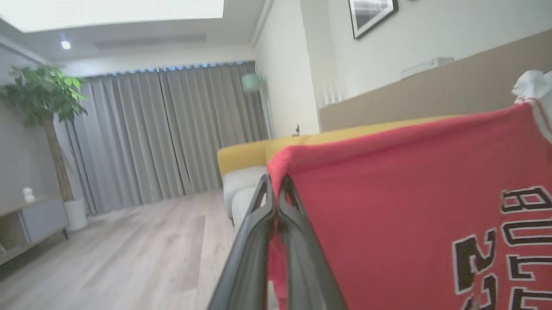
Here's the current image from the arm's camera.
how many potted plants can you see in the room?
there's one potted plant.
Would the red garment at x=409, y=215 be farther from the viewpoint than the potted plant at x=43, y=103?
No
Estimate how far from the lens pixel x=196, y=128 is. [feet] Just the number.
11.5
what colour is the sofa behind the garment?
yellow
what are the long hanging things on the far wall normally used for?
covering a window and blocking light
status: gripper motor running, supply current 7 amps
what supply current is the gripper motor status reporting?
it's reporting a supply current of 7 amps.
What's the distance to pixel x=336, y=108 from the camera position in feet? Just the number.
5.3
